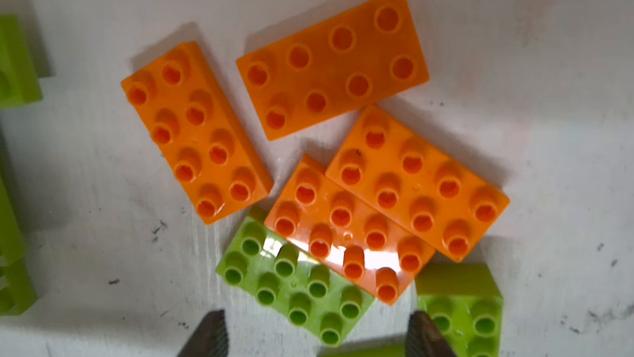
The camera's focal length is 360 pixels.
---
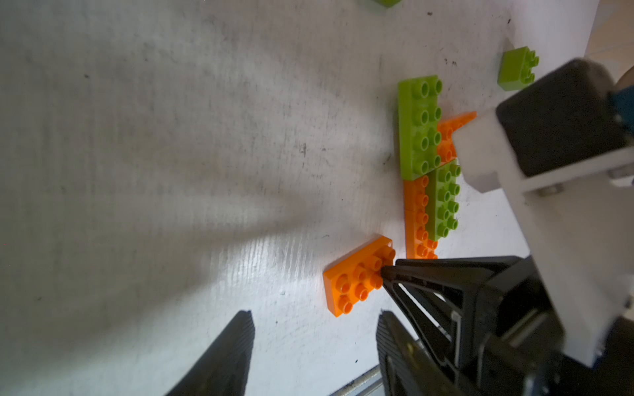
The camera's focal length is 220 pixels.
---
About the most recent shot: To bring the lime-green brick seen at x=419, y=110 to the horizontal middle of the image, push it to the left.
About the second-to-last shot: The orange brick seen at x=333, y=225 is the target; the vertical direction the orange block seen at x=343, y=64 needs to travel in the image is down.
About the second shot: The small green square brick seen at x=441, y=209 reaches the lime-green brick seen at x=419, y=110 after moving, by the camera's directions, 4.0 centimetres left, 6.3 centimetres up and 4.4 centimetres back.
